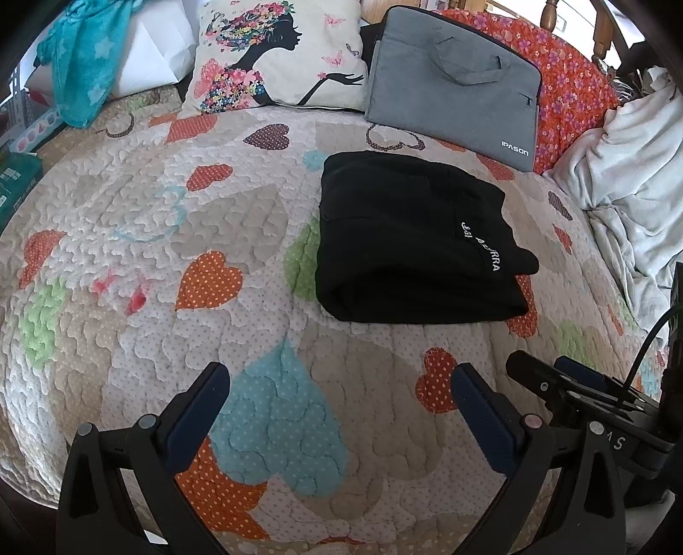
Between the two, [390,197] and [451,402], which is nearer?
[451,402]

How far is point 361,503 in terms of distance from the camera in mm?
113

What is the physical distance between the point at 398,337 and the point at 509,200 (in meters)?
0.32

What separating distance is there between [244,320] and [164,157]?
307 mm

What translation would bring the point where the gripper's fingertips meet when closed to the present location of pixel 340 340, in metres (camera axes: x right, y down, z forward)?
(0.000, 0.001, 0.040)

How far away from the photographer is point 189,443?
64 millimetres

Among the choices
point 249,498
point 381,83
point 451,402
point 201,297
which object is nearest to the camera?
point 249,498

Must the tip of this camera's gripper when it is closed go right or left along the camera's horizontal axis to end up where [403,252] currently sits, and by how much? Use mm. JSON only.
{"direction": "right", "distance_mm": 37}

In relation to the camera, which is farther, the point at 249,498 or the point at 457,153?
the point at 457,153

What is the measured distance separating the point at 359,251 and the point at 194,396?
114mm

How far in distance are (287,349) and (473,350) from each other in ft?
0.44

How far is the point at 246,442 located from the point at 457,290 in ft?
0.54

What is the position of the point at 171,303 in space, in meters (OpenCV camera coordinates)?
(-0.126, 0.012, 0.166)

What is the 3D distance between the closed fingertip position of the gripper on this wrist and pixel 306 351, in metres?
0.04

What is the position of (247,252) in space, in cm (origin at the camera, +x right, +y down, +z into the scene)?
(-7.7, -2.9, 20.9)

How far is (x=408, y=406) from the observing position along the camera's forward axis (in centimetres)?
14.9

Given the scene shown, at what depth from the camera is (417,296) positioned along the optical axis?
16.5 cm

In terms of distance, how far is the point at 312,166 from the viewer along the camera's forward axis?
0.990ft

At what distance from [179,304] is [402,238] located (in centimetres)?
16.3

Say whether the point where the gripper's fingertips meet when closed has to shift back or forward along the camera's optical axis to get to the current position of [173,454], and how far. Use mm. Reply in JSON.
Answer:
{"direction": "back", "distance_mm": 77}

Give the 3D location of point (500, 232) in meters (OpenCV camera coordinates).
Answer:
(0.145, -0.049, 0.202)

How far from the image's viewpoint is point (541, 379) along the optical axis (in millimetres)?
109

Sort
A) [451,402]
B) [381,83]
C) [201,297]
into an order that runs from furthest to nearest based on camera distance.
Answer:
[381,83], [201,297], [451,402]

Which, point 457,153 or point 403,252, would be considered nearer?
point 403,252

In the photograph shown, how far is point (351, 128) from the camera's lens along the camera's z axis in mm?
377

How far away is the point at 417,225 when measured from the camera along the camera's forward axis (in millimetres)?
167

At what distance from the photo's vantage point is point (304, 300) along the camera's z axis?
0.611 feet
